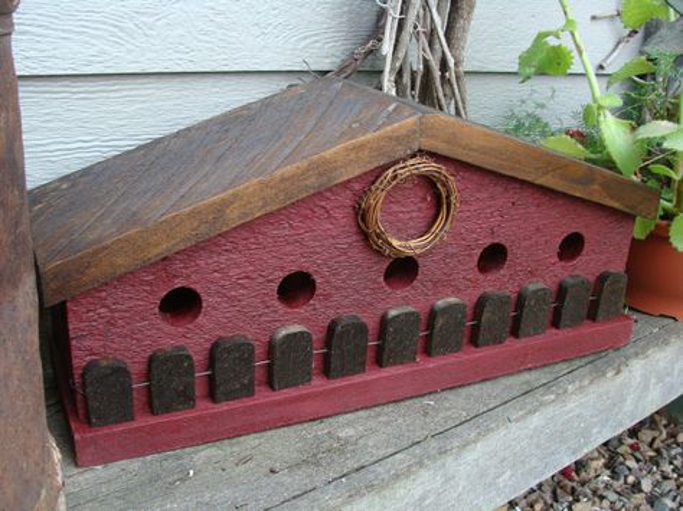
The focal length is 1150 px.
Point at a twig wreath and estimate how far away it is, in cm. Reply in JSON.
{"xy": [402, 177], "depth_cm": 106.6}
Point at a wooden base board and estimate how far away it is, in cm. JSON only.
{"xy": [335, 393], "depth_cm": 112.1}
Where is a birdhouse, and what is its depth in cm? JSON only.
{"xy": [320, 265], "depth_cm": 108.0}
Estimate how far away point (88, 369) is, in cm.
100.1
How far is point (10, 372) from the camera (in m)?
0.850
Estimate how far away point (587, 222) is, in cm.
122.4
